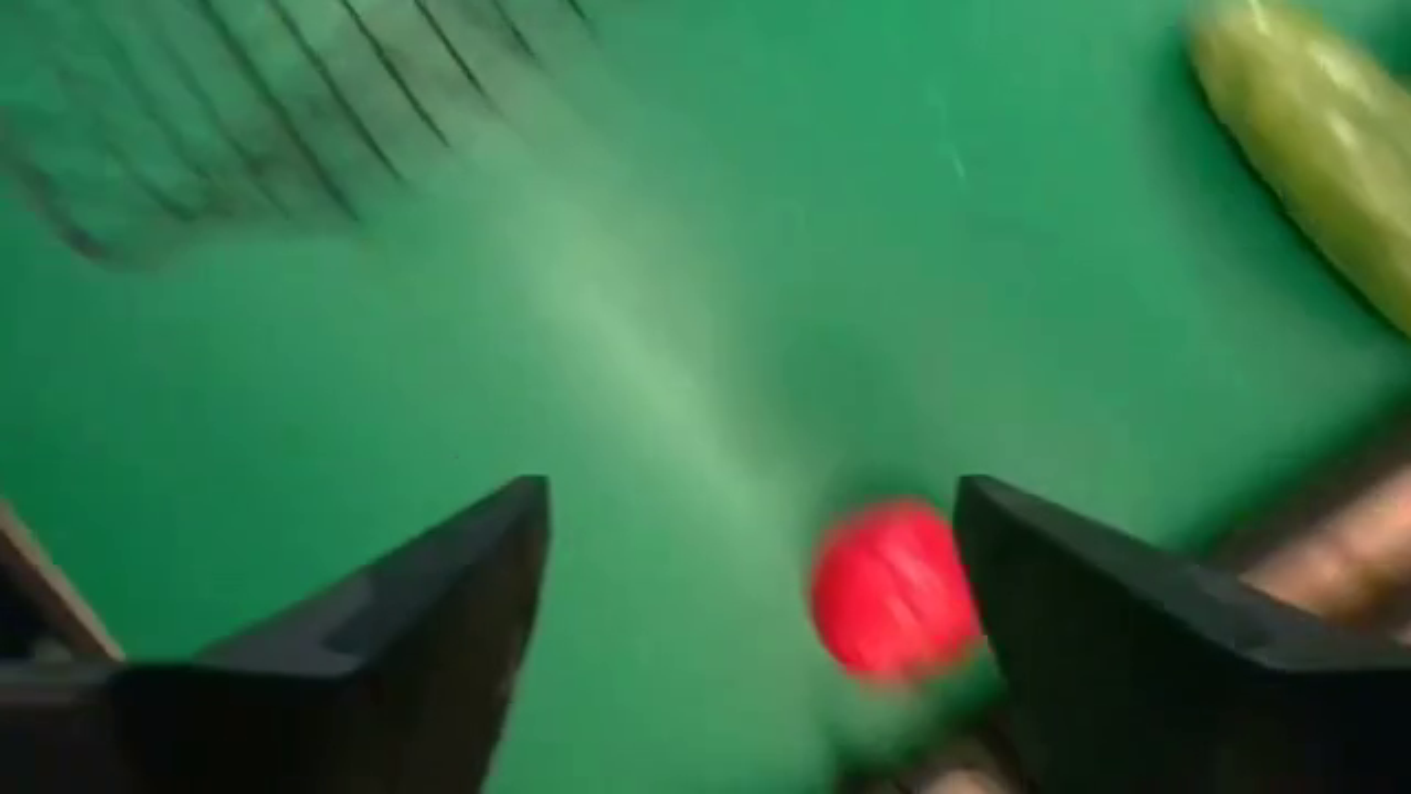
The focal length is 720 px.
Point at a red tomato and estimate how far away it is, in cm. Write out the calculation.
Pixel: (896, 589)
Opposite edges: (862, 513), (916, 681)
Size in the image = √((916 - 862)² + (681 - 513)²) = 176 px
Actual size ≈ 7.1 cm
Distance from the camera = focal length · actual size / size in the image = 720 · 7.1 / 176 = 29.0 cm
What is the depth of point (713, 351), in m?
0.32
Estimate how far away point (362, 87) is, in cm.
31.1
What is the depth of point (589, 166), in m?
0.31
